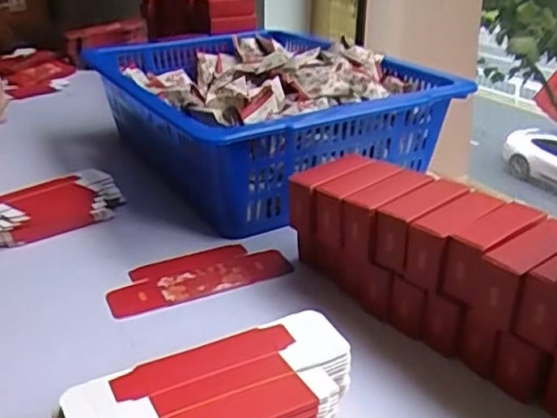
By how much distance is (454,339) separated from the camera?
18.27 inches

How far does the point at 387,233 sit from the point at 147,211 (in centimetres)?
32.2

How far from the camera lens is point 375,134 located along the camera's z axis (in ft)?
2.234

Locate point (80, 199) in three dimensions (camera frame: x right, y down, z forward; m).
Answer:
(-0.210, -0.010, 0.625)

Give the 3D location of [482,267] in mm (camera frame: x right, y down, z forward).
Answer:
(147, 42, 423)

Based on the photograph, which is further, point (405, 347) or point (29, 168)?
point (29, 168)

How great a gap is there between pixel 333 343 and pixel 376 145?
350 millimetres

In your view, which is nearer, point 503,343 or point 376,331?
point 503,343

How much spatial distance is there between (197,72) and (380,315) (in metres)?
0.559

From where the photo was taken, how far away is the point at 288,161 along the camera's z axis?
0.626m

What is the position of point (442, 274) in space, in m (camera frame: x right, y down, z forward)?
(0.126, 0.050, 0.452)

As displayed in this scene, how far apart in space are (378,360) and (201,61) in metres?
0.603

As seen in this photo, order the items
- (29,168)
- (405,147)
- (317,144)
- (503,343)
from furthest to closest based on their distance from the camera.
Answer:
(29,168)
(405,147)
(317,144)
(503,343)

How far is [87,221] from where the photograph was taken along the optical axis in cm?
62.4

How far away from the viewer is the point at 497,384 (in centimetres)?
43.7

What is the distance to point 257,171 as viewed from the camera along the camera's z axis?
603 mm

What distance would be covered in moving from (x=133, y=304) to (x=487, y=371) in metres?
0.294

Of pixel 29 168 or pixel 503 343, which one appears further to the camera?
pixel 29 168

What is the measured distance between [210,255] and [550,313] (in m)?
0.325

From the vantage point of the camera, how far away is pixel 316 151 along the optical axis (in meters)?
0.638

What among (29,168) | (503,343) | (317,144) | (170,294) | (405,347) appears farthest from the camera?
(29,168)

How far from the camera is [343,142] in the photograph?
65.6cm

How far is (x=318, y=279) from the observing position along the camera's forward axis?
1.841 ft
